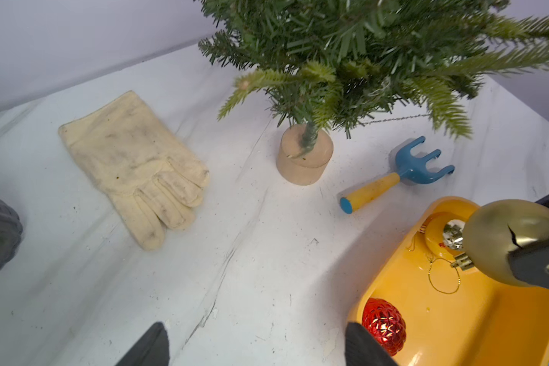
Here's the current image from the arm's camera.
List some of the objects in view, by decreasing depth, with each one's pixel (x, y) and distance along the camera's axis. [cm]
1. white glove: [148, 175], 38.1 cm
2. red ornament: [381, 319], 27.9 cm

